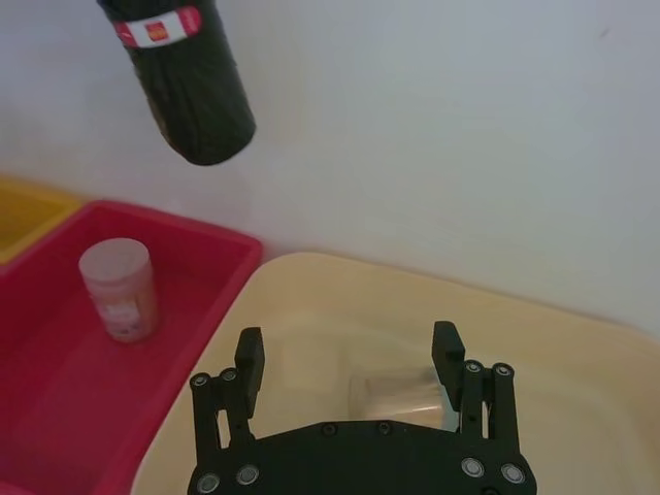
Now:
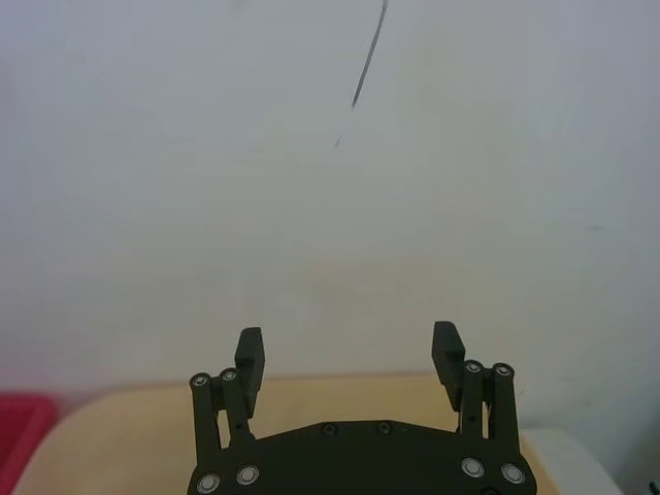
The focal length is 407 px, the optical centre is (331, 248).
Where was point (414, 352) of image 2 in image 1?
[602, 297]
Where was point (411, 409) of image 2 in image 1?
[580, 355]
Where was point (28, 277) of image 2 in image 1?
[270, 133]
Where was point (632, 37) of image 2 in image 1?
out of view
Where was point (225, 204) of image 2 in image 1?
[457, 90]
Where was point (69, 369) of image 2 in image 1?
[278, 223]
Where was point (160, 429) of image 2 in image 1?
[337, 295]
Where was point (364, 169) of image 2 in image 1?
[625, 70]
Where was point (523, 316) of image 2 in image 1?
out of view
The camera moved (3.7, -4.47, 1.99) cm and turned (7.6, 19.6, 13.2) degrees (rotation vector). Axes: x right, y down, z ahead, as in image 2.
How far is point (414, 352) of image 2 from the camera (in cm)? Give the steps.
In image 1: (602, 297)
Lens distortion: small
With the camera's turn undone = (602, 297) rotated by (-7.6, -19.6, -13.2) degrees = (445, 301)
Disparity in y = 301 − 352 = -51 px
Pixels from centre = 301 − 248 = 53 px
Depth = (focal length × move down − pixels from centre × move ahead) / disparity = (407 × (-4.47) − 53 × 1.99) / (-51) = (-1819.29 − 105.47) / (-51) = -1924.76 / (-51) = 37.7 cm
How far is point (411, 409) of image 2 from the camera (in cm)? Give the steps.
In image 1: (580, 355)
Lens distortion: small
With the camera's turn undone = (580, 355) rotated by (-7.6, -19.6, -13.2) degrees = (443, 356)
Disparity in y = 356 − 409 = -53 px
Pixels from centre = 356 − 248 = 108 px
Depth = (focal length × move down − pixels from centre × move ahead) / disparity = (407 × (-4.47) − 108 × 1.99) / (-53) = (-1819.29 − 214.92) / (-53) = -2034.21 / (-53) = 38.4 cm
